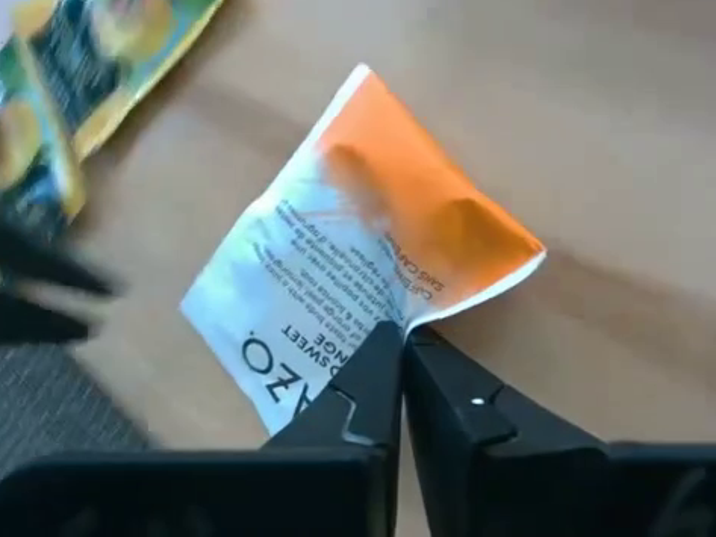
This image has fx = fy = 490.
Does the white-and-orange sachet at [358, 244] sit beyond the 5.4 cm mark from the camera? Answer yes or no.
Yes.
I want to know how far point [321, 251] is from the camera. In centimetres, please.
11.9 cm.
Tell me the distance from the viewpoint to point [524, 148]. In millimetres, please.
104 mm.
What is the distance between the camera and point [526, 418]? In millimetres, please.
65 mm.
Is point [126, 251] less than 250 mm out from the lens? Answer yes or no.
Yes.
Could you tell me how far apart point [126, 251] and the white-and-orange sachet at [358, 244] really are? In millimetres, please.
82 mm.
